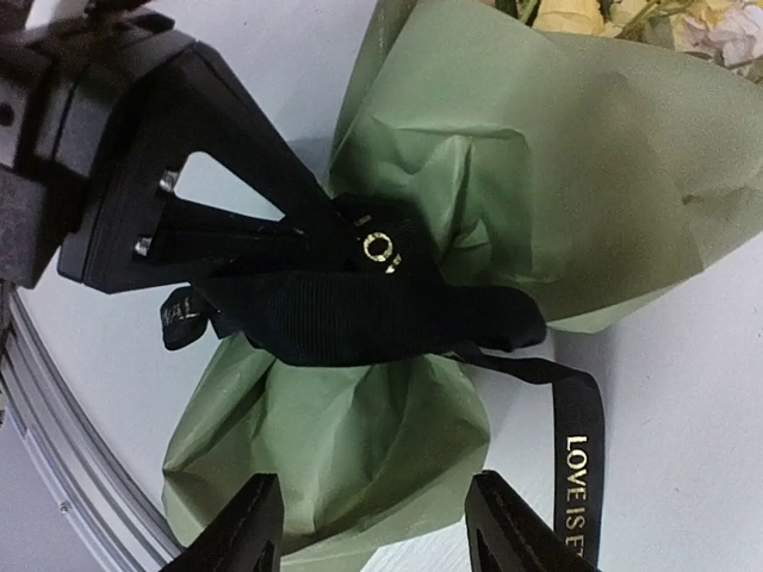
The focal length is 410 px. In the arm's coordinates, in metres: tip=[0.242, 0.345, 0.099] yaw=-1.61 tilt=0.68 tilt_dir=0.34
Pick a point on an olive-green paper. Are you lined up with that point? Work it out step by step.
Olive-green paper: pixel (537, 179)
Spot straight below the gripper: (422, 443)
Gap right in the picture: about 0.042 m
Gap up in the picture: about 0.081 m
Picture right, in the arm's axes = (cos(yaw), sin(yaw)) = (cos(-1.61), sin(-1.61)) = (-0.039, -0.999)
Picture up, in the arm's axes = (-sin(yaw), cos(yaw)) = (0.999, -0.039)
Move = gap right * picture right + gap up * picture up = 0.042 * (-0.039, -0.999) + 0.081 * (0.999, -0.039) = (0.079, -0.045) m
New position = tip + move = (0.242, 0.345) + (0.079, -0.045) = (0.321, 0.300) m
Distance to move = sqrt(0.079^2 + (-0.045)^2) = 0.091 m
Lined up (within 0.02 m)? 0.091 >= 0.02, so no
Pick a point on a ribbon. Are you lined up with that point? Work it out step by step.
Ribbon: pixel (358, 316)
Spot straight below the gripper: (422, 443)
Gap right in the picture: about -0.008 m
Gap up in the picture: about 0.045 m
Picture right, in the arm's axes = (cos(yaw), sin(yaw)) = (cos(-1.61), sin(-1.61)) = (-0.039, -0.999)
Picture up, in the arm's axes = (-sin(yaw), cos(yaw)) = (0.999, -0.039)
Move = gap right * picture right + gap up * picture up = -0.008 * (-0.039, -0.999) + 0.045 * (0.999, -0.039) = (0.045, 0.006) m
New position = tip + move = (0.242, 0.345) + (0.045, 0.006) = (0.287, 0.351) m
Distance to move = sqrt(0.045^2 + 0.006^2) = 0.045 m
Lined up (within 0.02 m)? 0.045 >= 0.02, so no
